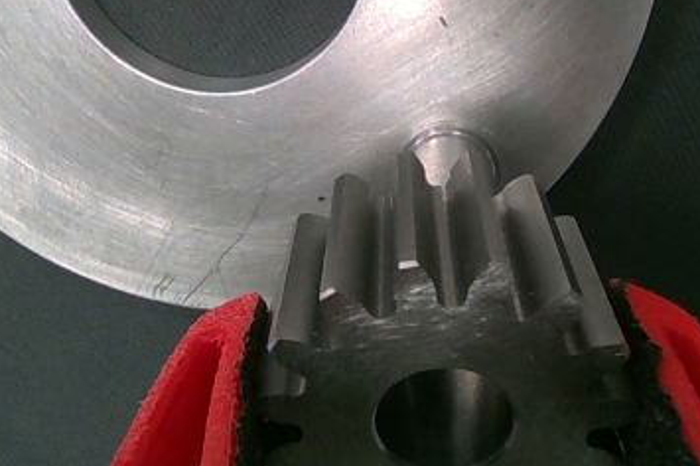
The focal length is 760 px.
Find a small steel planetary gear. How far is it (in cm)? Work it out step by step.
Pixel: (448, 356)
Opposite edges: (274, 422), (598, 280)
Size in the image = sqrt((598 - 274)**2 + (422 - 280)**2) = 354 px
Physical size ~ 3.8 cm
Distance from the camera = focal length * physical size / size in the image = 760 * 3.8 / 354 = 8.2 cm
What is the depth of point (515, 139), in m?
0.117
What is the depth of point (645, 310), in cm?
8.2
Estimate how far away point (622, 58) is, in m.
0.112
